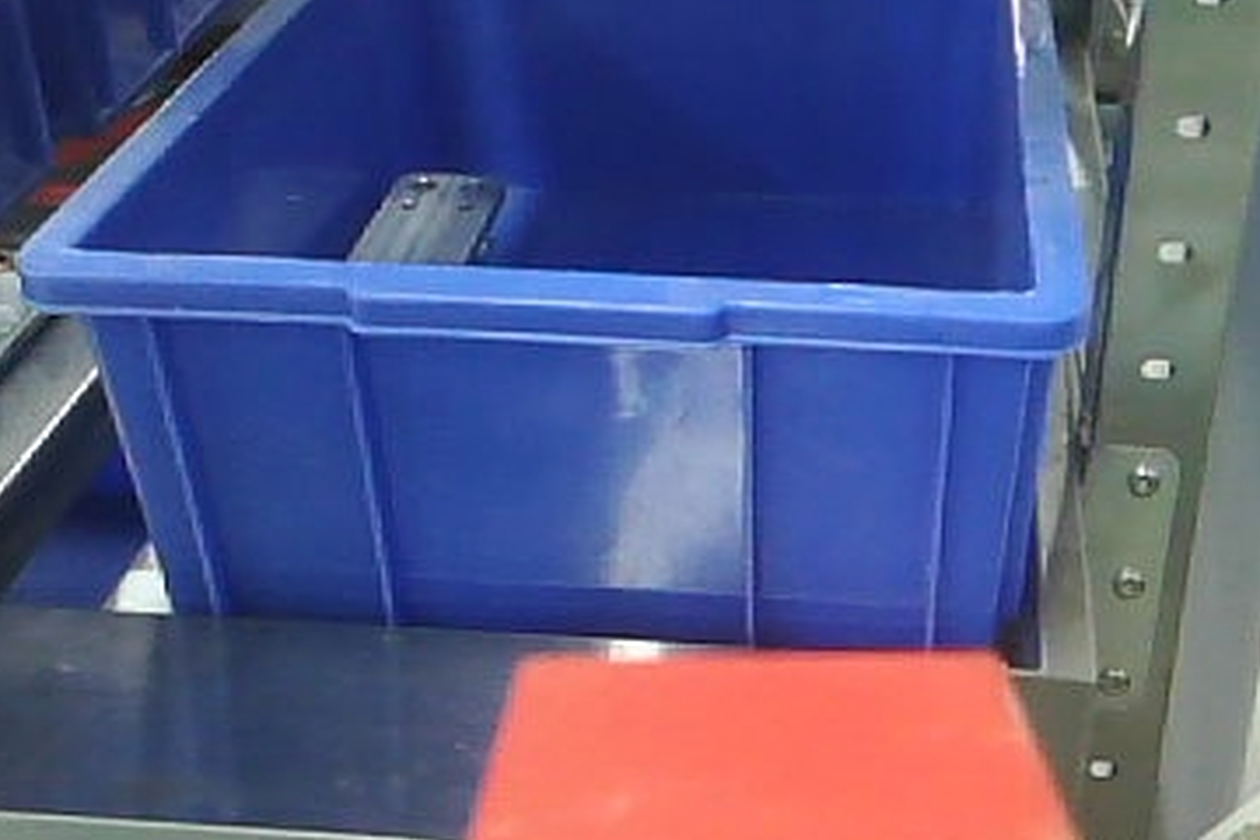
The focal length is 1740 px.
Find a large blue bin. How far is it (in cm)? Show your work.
Pixel: (729, 390)
Endpoints: (26, 253), (1083, 276)
Apparent span = √((1083 − 26)² + (276 − 253)²) = 1057 px
Physical span ≈ 34.4 cm
Depth = focal length × physical span / apparent span = 1740 × 34.4 / 1057 = 56.6 cm
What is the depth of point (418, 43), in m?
0.953
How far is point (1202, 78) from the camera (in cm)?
65.9
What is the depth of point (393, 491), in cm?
61.4
